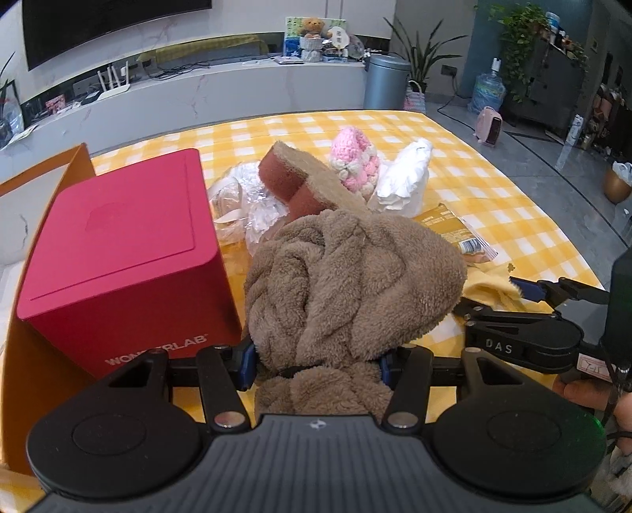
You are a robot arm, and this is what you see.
Operator: Give me the range from the camera to pixel (x=94, y=365).
Robot: About 13.4 centimeters.
Operator: Compute the depth of pixel (x=267, y=90) in camera coordinates.
Robot: About 147.9 centimeters.
Operator: How far apart are pixel (x=439, y=103) and pixel (x=267, y=90) in real space, point to point?
Robot: About 151.8 centimeters.
